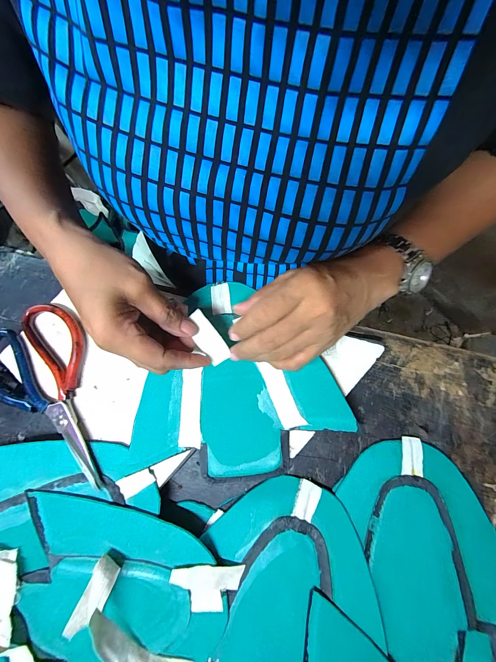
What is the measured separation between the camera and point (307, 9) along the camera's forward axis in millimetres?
113

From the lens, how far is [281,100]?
13.7 cm

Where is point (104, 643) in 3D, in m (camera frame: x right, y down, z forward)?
(-0.117, 0.254, 0.213)

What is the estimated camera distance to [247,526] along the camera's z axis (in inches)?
9.97

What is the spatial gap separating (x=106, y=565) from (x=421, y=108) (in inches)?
15.10

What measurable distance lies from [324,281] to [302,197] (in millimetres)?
59

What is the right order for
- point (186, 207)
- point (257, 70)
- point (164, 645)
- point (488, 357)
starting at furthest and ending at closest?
1. point (488, 357)
2. point (164, 645)
3. point (186, 207)
4. point (257, 70)

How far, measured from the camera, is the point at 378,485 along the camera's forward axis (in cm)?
26.0

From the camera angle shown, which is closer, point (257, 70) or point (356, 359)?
point (257, 70)

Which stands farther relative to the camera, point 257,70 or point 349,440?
point 349,440

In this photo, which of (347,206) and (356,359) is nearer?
(347,206)

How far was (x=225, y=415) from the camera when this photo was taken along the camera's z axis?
10.18 inches

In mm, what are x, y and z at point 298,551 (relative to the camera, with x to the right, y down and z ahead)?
(47, 205, 243)

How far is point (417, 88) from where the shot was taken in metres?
0.125

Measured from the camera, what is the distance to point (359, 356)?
263mm

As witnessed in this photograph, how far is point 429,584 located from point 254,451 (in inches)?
7.88

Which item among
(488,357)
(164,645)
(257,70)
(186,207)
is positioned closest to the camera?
(257,70)

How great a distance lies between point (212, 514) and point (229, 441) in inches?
3.28

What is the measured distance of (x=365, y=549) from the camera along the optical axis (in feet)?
0.812

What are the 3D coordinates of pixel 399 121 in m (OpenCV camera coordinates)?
(0.076, -0.106, 0.132)

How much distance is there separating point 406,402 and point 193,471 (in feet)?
0.778

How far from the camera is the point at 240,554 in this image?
24.6 cm

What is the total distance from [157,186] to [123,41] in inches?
2.62
